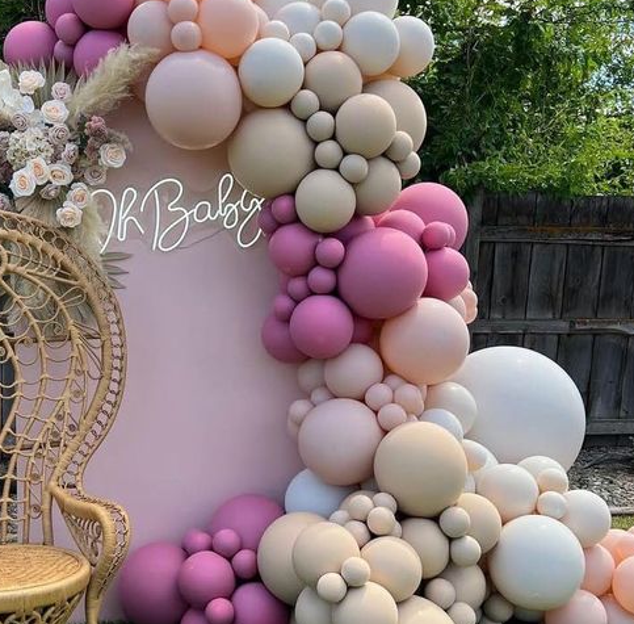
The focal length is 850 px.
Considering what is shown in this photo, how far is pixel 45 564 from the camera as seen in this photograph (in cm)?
221

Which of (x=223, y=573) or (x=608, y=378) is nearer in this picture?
(x=223, y=573)

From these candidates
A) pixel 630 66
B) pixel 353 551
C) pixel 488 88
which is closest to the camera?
pixel 353 551

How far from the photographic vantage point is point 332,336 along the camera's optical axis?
99.1 inches

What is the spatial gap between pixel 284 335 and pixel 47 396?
2.54 feet

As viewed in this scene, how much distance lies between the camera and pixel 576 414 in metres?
2.97

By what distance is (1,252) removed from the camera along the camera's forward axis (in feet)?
7.93

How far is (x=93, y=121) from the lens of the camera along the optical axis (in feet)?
8.29

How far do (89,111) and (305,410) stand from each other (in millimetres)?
1133

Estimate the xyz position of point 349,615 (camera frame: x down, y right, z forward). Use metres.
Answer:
(0.78, 0.08, 2.20)

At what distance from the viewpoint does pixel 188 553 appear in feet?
8.75

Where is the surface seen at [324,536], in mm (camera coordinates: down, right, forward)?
(607, 20, 2310)

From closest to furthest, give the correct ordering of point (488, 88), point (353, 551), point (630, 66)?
point (353, 551)
point (488, 88)
point (630, 66)

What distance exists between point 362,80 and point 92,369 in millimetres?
1267

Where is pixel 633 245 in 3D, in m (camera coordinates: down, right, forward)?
(-0.38, 1.78, 4.95)

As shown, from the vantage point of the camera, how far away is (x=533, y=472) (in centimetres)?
274

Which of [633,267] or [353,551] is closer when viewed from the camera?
[353,551]

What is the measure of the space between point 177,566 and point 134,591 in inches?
6.1

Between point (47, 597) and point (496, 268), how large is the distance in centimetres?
335

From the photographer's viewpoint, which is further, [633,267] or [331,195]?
[633,267]

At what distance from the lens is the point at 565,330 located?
4891 mm

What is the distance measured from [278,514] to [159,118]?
1.28 m

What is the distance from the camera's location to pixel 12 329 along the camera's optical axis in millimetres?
2610
